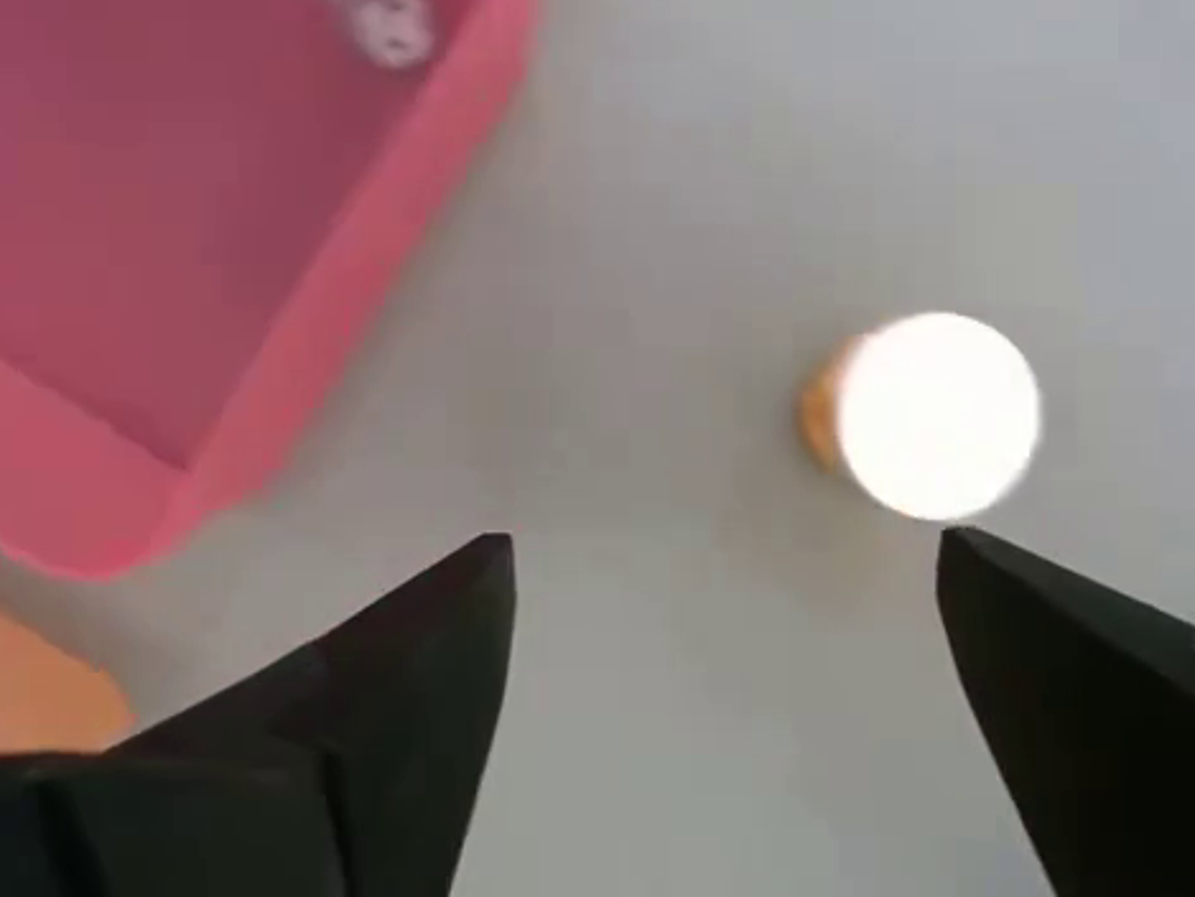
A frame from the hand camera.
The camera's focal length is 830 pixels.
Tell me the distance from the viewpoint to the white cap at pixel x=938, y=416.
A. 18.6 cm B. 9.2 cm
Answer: A
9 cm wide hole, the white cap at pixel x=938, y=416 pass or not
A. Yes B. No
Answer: A
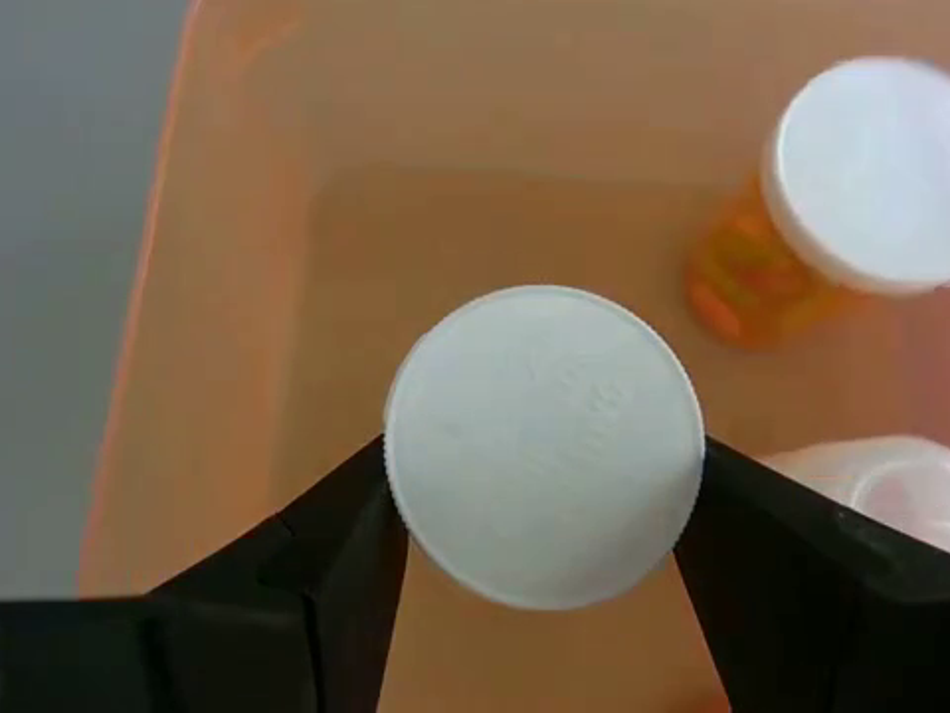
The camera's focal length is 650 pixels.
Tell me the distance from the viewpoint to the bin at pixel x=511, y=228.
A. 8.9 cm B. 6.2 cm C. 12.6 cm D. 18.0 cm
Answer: D
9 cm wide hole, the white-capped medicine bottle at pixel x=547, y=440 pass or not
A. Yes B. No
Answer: A
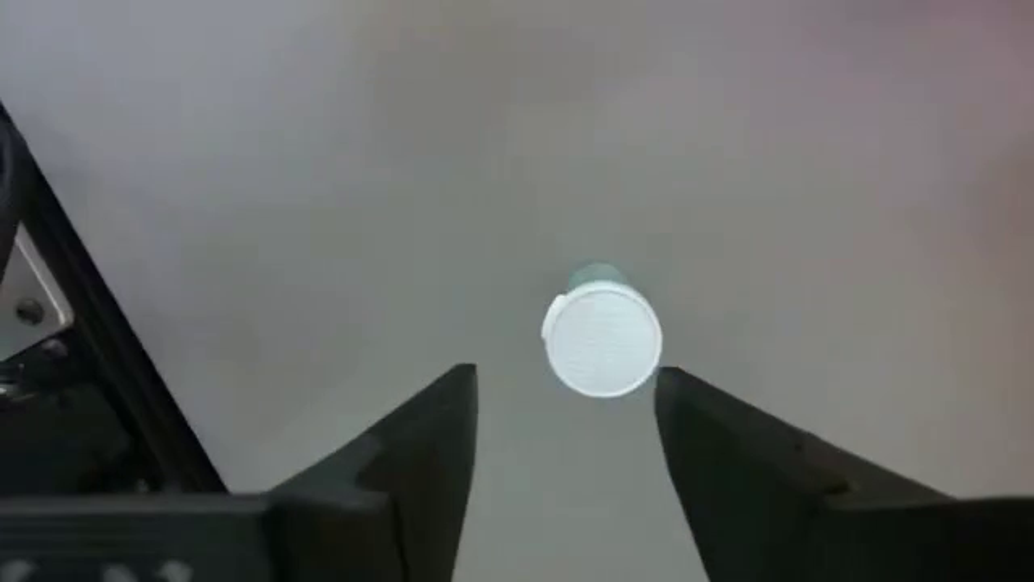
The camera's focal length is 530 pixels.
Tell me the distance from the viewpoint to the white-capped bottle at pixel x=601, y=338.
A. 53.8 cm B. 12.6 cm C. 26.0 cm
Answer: B
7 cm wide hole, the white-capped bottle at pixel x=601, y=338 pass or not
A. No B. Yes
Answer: B
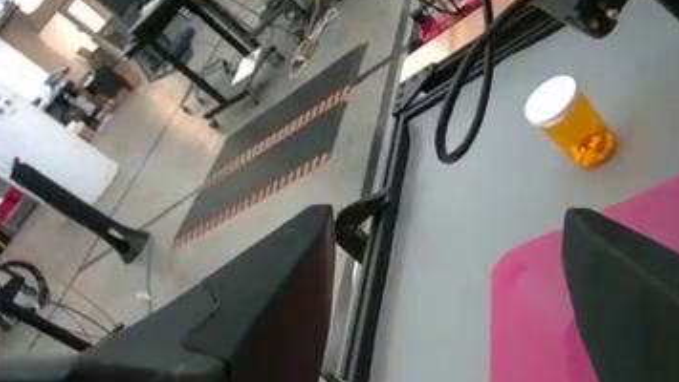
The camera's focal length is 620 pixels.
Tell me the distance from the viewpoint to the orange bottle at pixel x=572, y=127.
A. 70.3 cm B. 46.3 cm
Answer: B
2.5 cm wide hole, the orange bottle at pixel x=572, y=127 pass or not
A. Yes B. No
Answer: B
